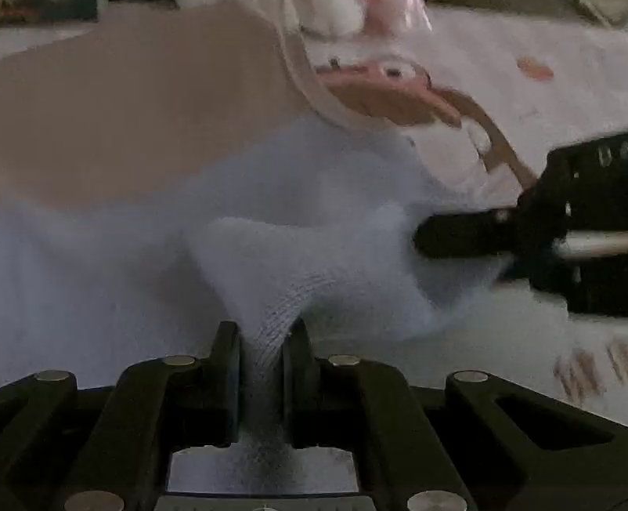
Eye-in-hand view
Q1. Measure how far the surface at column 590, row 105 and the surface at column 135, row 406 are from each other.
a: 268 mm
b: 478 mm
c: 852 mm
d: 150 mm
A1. b

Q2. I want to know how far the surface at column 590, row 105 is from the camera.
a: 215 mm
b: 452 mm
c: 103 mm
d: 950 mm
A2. b

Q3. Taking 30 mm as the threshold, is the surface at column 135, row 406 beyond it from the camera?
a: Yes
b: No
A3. a

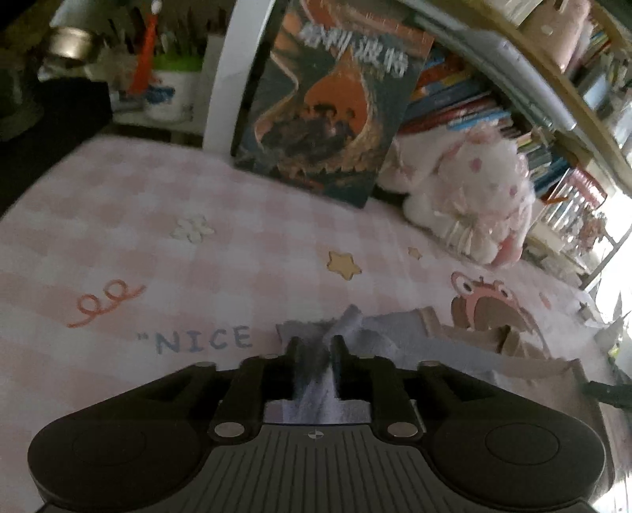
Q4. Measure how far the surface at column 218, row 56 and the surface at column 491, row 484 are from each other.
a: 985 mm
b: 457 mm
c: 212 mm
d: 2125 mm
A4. b

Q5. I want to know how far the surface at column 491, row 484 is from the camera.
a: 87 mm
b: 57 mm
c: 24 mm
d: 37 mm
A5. d

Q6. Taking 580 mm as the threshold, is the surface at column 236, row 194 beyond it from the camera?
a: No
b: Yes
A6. a

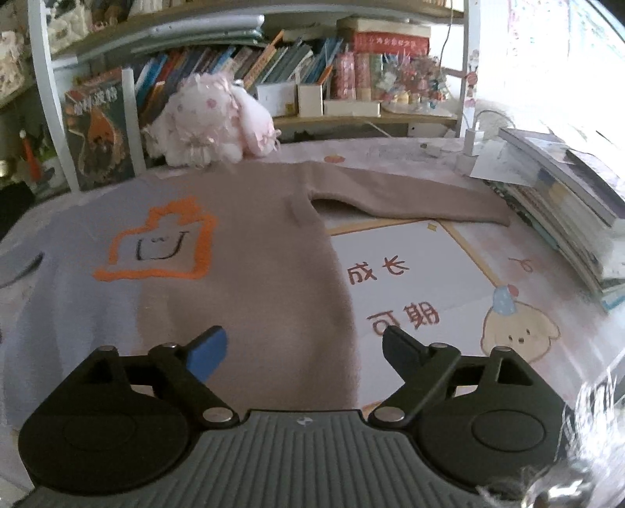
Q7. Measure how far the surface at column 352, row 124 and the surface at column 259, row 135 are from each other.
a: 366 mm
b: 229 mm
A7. b

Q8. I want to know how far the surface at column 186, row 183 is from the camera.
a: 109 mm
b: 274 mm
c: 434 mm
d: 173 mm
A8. c

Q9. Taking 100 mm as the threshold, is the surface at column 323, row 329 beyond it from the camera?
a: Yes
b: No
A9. a

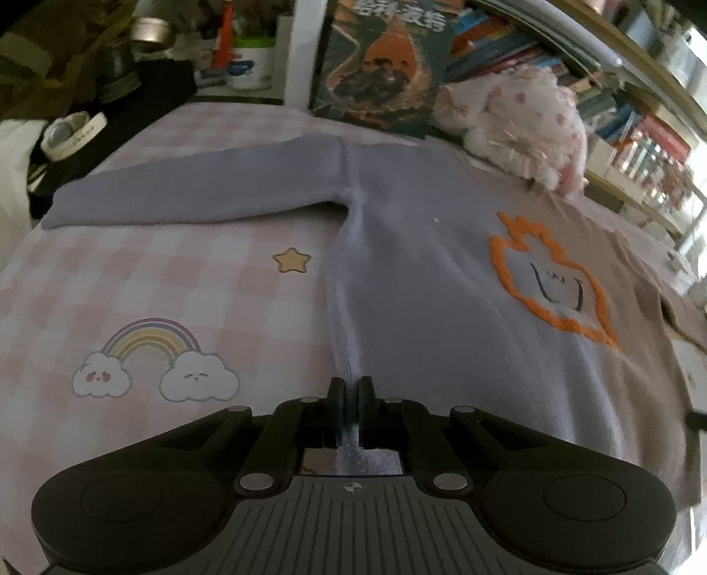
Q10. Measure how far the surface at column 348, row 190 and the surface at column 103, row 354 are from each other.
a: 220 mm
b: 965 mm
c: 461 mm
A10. a

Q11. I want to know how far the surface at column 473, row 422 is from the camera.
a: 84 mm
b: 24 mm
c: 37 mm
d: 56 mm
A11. a

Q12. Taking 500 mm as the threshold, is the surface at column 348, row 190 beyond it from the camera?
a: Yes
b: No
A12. b

